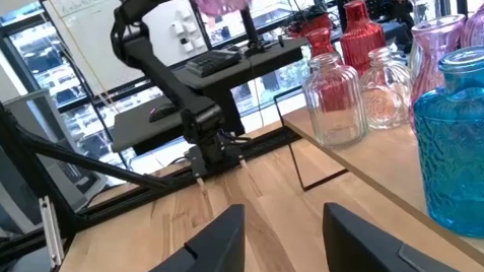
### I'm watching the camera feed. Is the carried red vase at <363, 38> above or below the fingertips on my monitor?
above

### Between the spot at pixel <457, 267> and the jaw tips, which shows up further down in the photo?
the spot at pixel <457, 267>

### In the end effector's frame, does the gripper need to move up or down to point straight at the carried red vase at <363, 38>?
up

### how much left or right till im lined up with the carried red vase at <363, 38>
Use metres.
right: 0.135 metres

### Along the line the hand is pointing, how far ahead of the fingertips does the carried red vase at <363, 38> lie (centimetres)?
around 37.5 centimetres

